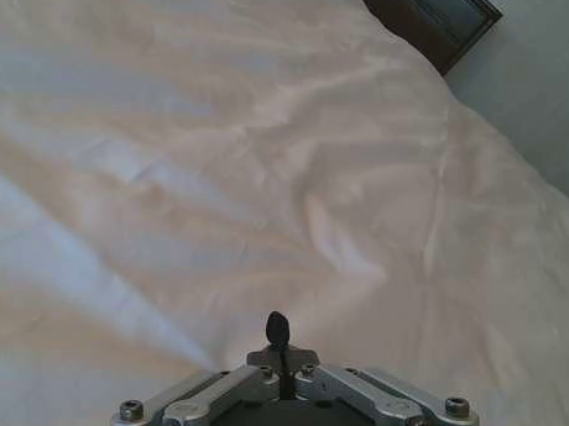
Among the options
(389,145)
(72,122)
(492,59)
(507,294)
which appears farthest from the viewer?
(492,59)

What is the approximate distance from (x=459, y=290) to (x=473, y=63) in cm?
311.6

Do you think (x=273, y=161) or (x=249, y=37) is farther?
(x=249, y=37)

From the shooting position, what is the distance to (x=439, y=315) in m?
0.387

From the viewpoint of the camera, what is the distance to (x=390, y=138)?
64.0cm

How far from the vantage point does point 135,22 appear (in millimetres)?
395

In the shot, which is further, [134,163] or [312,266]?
[312,266]

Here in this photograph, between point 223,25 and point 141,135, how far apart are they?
0.275 meters

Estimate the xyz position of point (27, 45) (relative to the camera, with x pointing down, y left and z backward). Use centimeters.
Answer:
(-9.6, 14.7, -27.6)

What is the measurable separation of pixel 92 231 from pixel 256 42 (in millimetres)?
401

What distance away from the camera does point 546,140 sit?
3251 millimetres

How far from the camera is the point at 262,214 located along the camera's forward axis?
1.070ft

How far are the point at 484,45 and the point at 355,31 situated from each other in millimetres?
2422

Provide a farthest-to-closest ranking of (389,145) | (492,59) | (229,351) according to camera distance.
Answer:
(492,59) > (389,145) > (229,351)

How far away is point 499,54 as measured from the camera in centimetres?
315.7

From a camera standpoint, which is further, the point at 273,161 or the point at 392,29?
the point at 392,29

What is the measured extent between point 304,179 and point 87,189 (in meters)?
0.197

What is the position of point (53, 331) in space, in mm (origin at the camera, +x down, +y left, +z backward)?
(47, 91, -184)

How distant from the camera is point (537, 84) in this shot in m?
3.157

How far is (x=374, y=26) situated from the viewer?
1254 millimetres

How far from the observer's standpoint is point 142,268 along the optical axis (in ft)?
0.764

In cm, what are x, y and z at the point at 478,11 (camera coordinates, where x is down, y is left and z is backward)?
(-105.4, -101.2, -270.0)

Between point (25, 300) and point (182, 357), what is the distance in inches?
2.81
